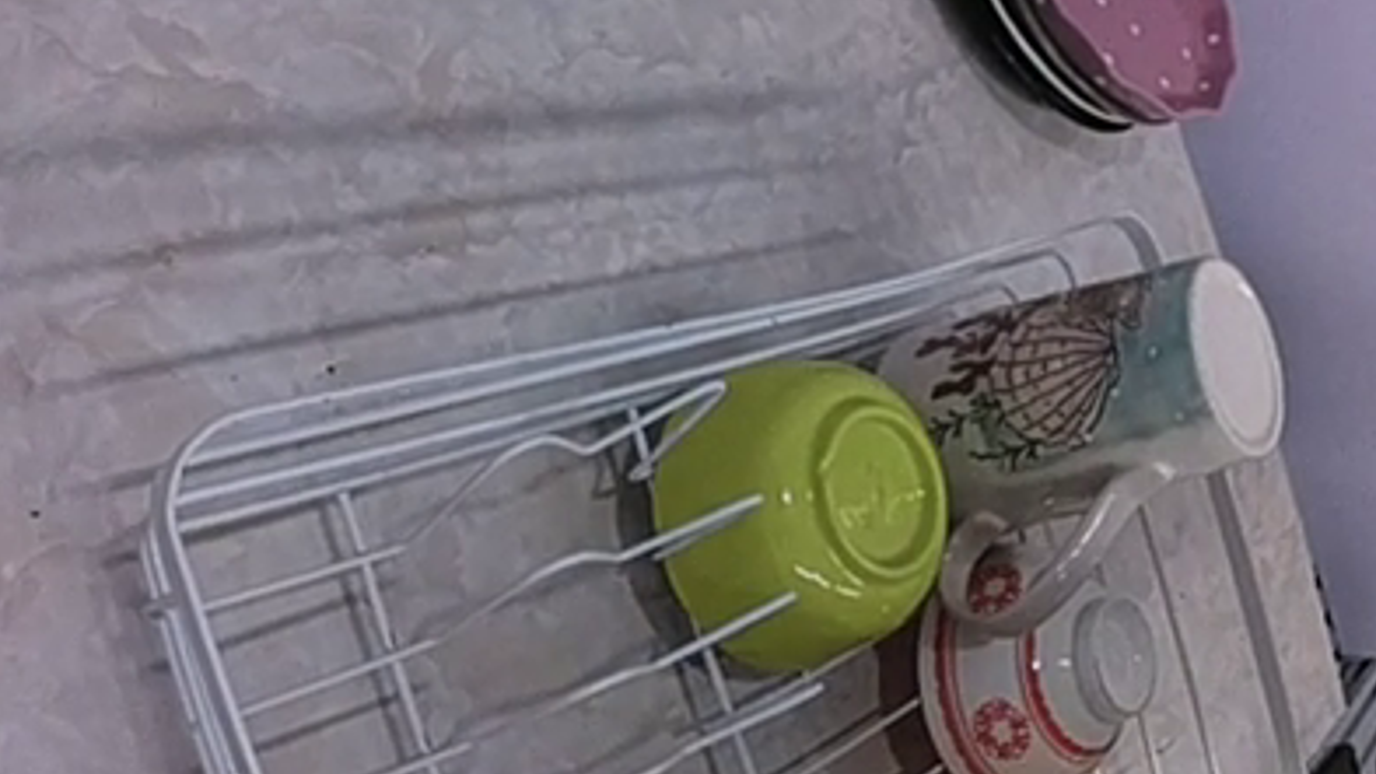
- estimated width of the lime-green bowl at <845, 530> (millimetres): 102
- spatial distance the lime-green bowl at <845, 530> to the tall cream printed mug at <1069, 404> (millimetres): 96
